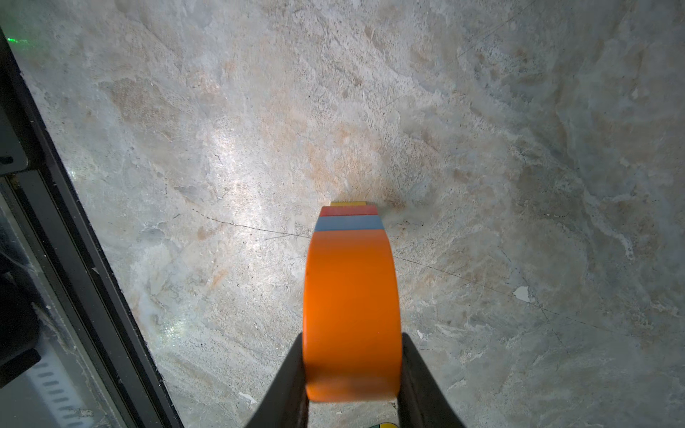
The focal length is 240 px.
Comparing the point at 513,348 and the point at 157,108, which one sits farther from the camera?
the point at 513,348

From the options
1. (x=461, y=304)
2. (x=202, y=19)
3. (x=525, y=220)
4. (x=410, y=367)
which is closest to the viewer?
(x=410, y=367)

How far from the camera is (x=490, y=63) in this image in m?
0.196

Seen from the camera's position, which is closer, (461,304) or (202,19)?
(202,19)

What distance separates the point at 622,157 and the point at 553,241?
8.9cm

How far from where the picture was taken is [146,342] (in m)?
0.252

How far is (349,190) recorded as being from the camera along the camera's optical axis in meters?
0.218

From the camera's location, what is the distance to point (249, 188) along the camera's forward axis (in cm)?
21.5

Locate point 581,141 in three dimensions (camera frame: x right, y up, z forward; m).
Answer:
(0.205, 0.057, 0.212)

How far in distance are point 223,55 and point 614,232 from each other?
384mm

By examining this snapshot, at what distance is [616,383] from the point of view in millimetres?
280

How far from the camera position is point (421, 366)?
76 mm

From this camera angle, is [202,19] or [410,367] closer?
[410,367]

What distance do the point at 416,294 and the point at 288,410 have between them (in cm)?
20.1

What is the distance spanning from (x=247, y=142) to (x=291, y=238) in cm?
8.9

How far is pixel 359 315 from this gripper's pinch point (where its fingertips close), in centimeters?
2.5

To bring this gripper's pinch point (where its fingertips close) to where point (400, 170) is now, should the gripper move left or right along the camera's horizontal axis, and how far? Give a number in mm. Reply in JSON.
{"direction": "right", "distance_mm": 45}

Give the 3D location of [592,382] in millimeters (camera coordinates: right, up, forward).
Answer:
(283, -186, 279)

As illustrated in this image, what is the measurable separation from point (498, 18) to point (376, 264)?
0.709 ft

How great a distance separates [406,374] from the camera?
0.252ft

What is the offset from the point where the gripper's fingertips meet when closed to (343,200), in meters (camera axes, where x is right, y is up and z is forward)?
(-0.005, 0.060, 0.125)

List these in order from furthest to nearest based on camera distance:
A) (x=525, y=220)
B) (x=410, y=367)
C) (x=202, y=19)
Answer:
(x=525, y=220) > (x=202, y=19) > (x=410, y=367)

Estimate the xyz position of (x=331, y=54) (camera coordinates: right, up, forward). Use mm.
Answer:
(-14, 116, 191)

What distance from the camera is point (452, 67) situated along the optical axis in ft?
0.642

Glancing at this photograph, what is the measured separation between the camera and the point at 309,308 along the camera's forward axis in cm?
7.9

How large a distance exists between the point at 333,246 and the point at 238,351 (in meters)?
0.236

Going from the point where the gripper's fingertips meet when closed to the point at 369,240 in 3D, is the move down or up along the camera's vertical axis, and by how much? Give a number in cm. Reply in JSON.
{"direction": "up", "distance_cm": 4.0}
